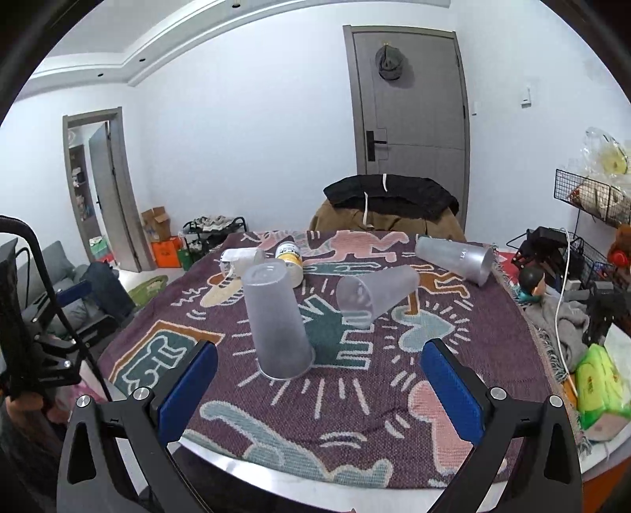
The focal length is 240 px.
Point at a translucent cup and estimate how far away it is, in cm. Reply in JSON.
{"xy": [286, 355], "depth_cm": 29.8}
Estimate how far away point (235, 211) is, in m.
2.138
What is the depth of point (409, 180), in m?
0.797
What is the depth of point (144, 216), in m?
2.241
